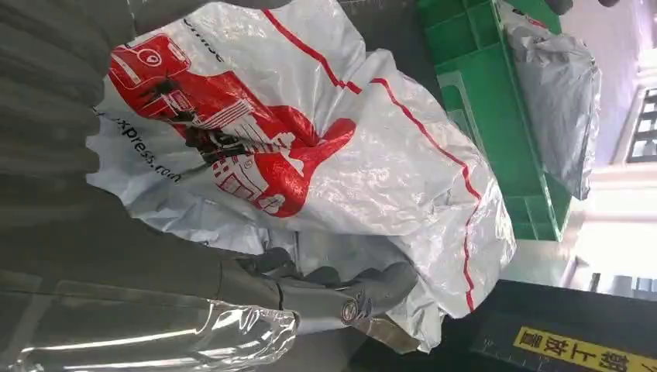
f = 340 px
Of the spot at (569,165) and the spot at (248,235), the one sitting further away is the spot at (569,165).
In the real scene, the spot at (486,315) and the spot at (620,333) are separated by eighty-three millimetres, point to point.
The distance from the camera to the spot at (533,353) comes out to two hundred twenty-five millimetres.
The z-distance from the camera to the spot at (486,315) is two hundred seventy millimetres.
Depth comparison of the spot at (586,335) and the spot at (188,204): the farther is the spot at (586,335).
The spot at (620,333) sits two hundred fifteen millimetres from the camera.
